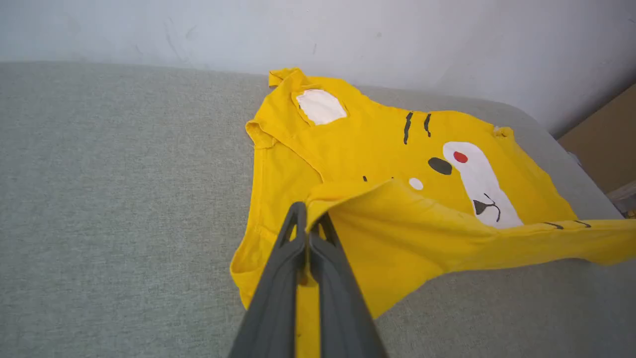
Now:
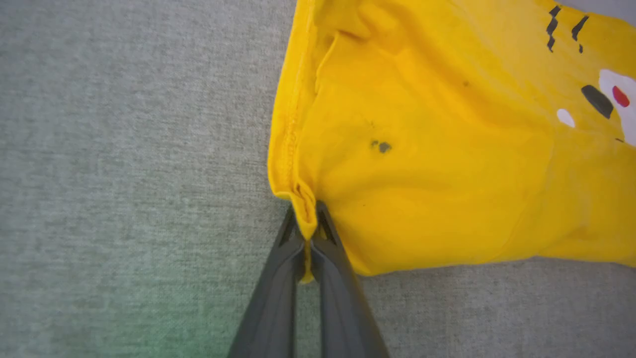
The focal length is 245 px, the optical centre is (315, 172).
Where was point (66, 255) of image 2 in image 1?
[160, 303]
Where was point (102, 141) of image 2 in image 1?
[170, 246]
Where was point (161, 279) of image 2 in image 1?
[206, 306]
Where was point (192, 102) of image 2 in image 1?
[209, 219]
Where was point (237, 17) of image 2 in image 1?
[225, 171]
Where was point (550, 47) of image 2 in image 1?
[404, 141]
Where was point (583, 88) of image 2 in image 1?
[427, 161]
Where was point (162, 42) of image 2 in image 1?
[190, 192]
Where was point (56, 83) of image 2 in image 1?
[142, 222]
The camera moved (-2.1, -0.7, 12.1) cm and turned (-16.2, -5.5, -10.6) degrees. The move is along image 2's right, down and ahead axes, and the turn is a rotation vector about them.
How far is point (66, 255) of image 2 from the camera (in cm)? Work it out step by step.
In image 1: (160, 303)
Lens distortion: too large to triangulate
Depth ≈ 7.8 cm
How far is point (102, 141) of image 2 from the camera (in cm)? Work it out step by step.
In image 1: (170, 246)
Lens distortion: too large to triangulate
Depth ≈ 9.0 cm
